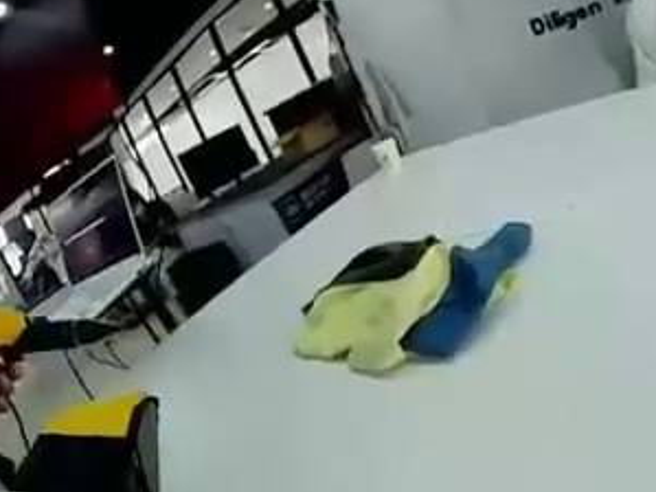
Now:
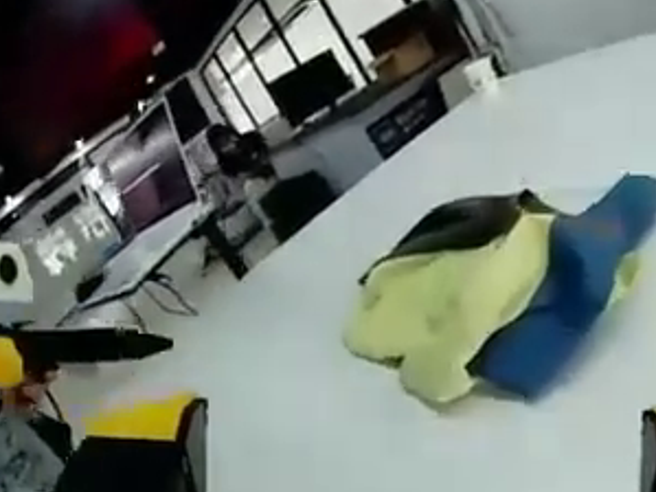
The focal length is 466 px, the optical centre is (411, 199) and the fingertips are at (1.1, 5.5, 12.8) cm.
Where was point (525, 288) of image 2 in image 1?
[436, 291]
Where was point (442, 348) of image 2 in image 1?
[380, 335]
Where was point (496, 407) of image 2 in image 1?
[421, 370]
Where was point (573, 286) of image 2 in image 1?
[469, 287]
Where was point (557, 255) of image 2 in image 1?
[457, 268]
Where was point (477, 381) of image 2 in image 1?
[406, 353]
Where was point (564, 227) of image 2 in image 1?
[461, 251]
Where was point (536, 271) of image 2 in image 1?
[442, 279]
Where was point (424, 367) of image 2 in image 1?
[367, 350]
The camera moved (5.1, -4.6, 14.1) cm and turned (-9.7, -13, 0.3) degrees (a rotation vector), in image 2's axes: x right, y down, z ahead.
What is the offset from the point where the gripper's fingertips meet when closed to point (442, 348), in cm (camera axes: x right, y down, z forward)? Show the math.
Same point in image 1: (380, 335)
Lens distortion: small
Corrected for the turn = (380, 335) rotated by (9.7, 13, -0.3) degrees = (486, 253)
Disparity in y = 253 − 348 = -95 px
Pixels from centre = 253 − 199 = 54 px
Depth = (focal length × move down − pixels from centre × move ahead) / disparity = (466 × (-4.6) − 54 × 14.1) / (-95) = (-2143.6 − 761.4) / (-95) = -2905 / (-95) = 30.6 cm
Right of the camera ≈ 2.1 cm
Down from the camera ≈ 10.1 cm
From the fingertips = (right, down, depth) − fingertips = (2.1, 10.1, 30.6) − (1.1, 5.5, 12.8) = (1.0, 4.6, 17.8) cm
If I closed now, would that point be between the fingertips? no
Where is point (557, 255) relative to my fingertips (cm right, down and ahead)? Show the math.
Same point in image 1: (457, 268)
Lens distortion: small
Corrected for the turn = (457, 268) rotated by (9.7, 13, -0.3) degrees = (567, 189)
Disparity in y = 189 − 255 = -66 px
Pixels from centre = 189 − 199 = -10 px
Depth = (focal length × move down − pixels from centre × move ahead) / disparity = (466 × (-4.6) − (-10) × 14.1) / (-66) = (-2143.6 − (-141)) / (-66) = -2002.6 / (-66) = 30.3 cm
Right of the camera ≈ 9.9 cm
Down from the camera ≈ 3.8 cm
From the fingertips = (right, down, depth) − fingertips = (9.9, 3.8, 30.3) − (1.1, 5.5, 12.8) = (8.8, -1.7, 17.5) cm
If I closed now, would that point be between the fingertips? no
